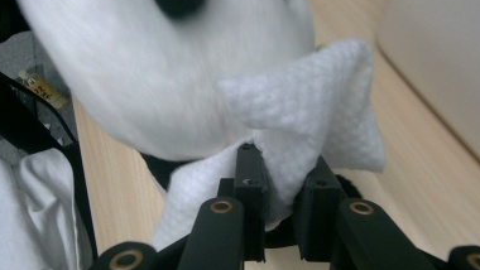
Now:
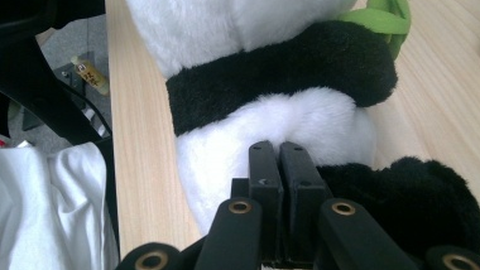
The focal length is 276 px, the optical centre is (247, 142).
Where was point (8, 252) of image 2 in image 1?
out of view
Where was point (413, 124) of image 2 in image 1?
hidden
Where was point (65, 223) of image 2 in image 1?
[36, 221]
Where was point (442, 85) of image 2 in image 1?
hidden
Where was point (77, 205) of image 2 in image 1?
[46, 204]
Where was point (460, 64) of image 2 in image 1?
hidden
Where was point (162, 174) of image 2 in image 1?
[127, 163]
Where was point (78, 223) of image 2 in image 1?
[50, 221]
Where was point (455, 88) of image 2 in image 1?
hidden
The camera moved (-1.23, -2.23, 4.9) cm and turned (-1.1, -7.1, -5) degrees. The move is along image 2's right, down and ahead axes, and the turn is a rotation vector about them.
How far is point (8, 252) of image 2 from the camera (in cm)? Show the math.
Same point in image 1: out of view, so can't triangulate
Depth by eye ≈ 26.8 cm
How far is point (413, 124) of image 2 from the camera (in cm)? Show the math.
Same point in image 1: hidden, so can't triangulate
Depth by eye ≈ 22.4 cm
